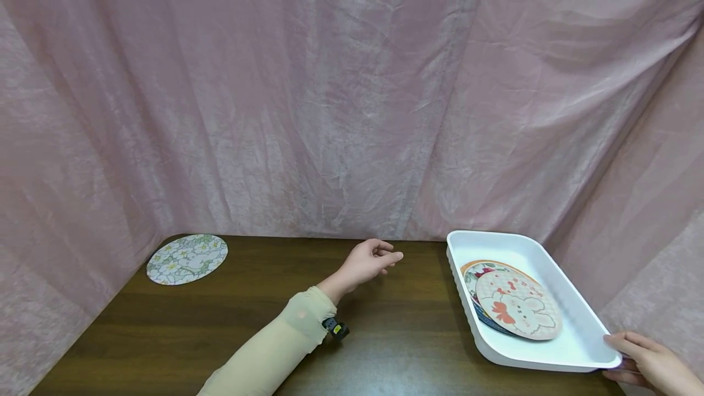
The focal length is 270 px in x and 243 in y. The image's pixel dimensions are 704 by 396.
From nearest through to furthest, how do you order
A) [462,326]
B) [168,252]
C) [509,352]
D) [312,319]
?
[312,319], [509,352], [462,326], [168,252]

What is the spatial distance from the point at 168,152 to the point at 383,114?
0.473 metres

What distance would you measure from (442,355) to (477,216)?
1.264 ft

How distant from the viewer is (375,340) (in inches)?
20.65

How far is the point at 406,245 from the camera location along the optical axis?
30.71 inches

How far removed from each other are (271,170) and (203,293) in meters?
0.346

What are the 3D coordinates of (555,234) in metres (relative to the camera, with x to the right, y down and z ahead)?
(0.545, 0.114, 0.722)

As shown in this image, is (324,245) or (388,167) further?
(324,245)

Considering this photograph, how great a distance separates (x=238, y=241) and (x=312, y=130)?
44.4 cm

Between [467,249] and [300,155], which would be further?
[467,249]

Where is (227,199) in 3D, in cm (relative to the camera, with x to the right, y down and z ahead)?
(-32.6, 0.8, 67.2)

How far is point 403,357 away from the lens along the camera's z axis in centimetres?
49.8

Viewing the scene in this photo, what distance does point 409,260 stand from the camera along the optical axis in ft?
2.361

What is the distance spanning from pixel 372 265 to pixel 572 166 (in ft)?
1.729

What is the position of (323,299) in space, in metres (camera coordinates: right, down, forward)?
(-0.054, 0.193, 0.451)

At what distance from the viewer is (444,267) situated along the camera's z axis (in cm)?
70.2

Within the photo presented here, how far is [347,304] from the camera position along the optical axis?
585mm

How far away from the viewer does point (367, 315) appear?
0.567 meters

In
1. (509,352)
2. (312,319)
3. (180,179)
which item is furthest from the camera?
(180,179)

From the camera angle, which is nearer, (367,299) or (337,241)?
(367,299)

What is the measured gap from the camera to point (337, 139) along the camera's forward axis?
0.530m

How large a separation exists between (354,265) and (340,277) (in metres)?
0.036

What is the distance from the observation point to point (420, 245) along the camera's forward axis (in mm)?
778
